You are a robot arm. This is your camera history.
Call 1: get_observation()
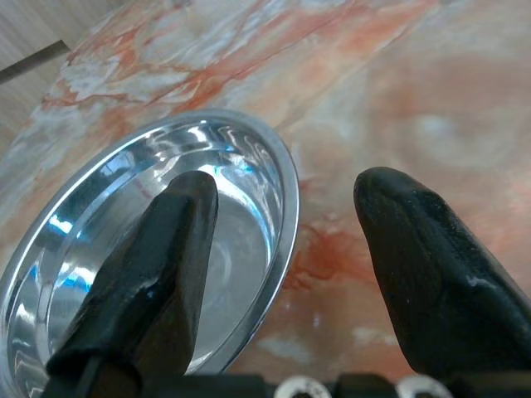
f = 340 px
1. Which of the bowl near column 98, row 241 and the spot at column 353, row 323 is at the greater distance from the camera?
the bowl near column 98, row 241
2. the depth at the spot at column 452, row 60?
around 199mm
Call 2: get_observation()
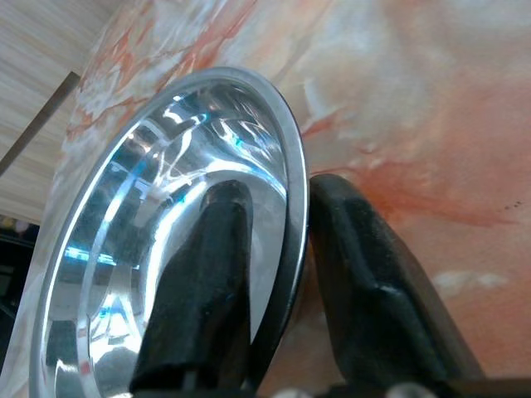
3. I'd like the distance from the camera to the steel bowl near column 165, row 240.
around 177mm
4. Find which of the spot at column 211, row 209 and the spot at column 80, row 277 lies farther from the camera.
the spot at column 80, row 277
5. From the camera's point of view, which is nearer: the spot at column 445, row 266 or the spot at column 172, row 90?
the spot at column 445, row 266
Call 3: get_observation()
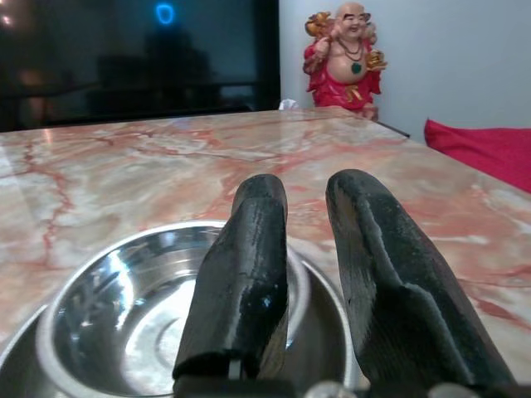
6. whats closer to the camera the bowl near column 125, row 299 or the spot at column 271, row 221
the spot at column 271, row 221
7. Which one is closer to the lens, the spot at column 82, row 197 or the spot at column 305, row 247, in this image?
the spot at column 305, row 247
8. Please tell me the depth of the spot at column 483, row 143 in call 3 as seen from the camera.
around 856mm
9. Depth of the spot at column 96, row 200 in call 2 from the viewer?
around 176mm
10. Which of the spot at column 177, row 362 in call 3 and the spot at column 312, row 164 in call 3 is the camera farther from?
the spot at column 312, row 164 in call 3
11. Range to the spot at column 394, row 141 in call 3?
around 636mm
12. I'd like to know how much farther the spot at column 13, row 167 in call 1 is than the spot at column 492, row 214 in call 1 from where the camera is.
around 296mm
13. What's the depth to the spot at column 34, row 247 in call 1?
around 168mm
